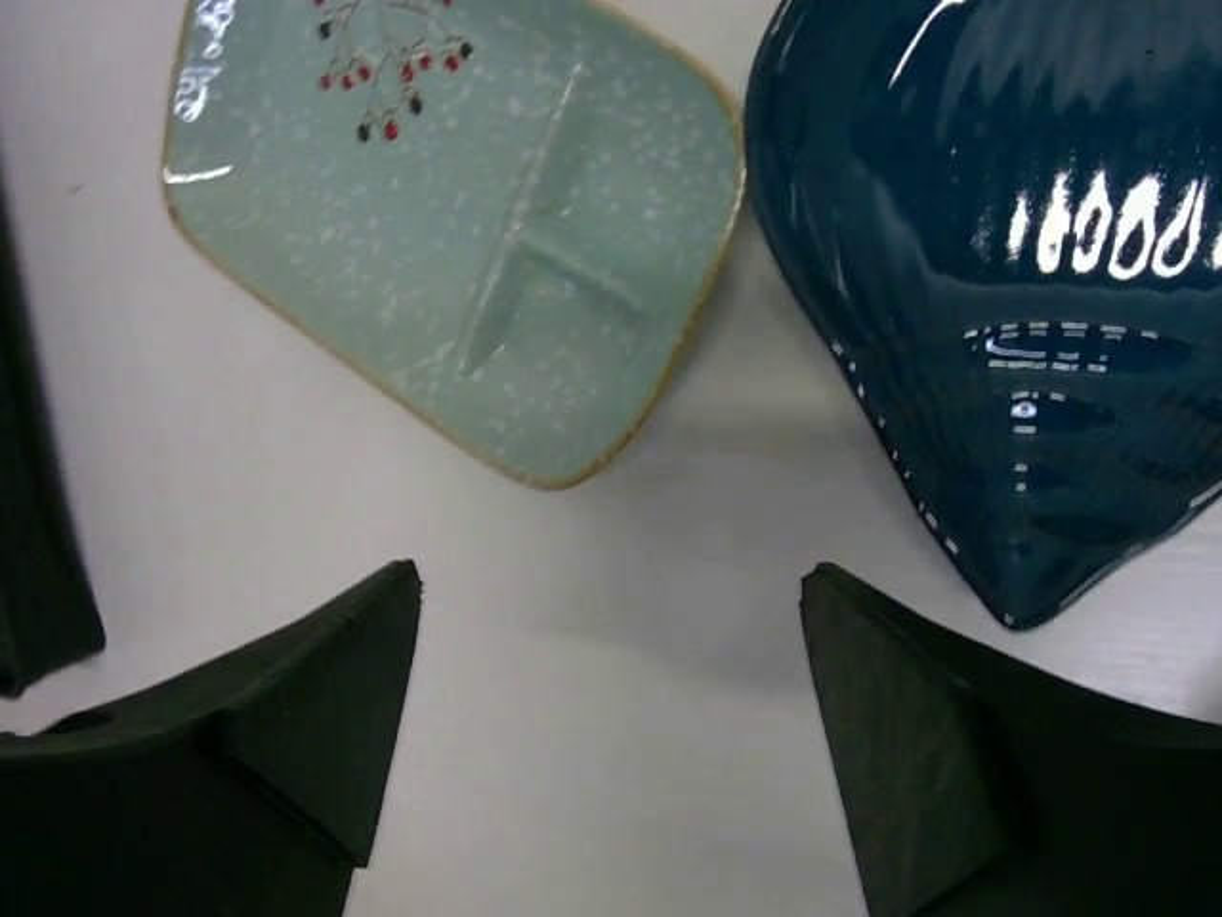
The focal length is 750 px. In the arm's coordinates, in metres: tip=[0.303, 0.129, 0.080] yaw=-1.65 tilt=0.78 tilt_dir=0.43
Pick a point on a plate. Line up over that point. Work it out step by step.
Plate: pixel (482, 195)
Going straight down, the gripper lands at: (749, 482)
Error right in the image ~ -0.093 m
Error up in the image ~ 0.091 m
Image right, in the arm's axes = (cos(yaw), sin(yaw)) = (cos(-1.65), sin(-1.65)) = (-0.079, -0.997)
Image up, in the arm's axes = (-sin(yaw), cos(yaw)) = (0.997, -0.079)
Move = error right * image right + error up * image up = -0.093 * (-0.079, -0.997) + 0.091 * (0.997, -0.079) = (0.098, 0.086) m
New position = tip + move = (0.303, 0.129) + (0.098, 0.086) = (0.401, 0.215) m
Length of the move = sqrt(0.098**2 + 0.086**2) = 0.130 m
Lined up before the move (within 0.02 m)? 0.130 >= 0.02, so no
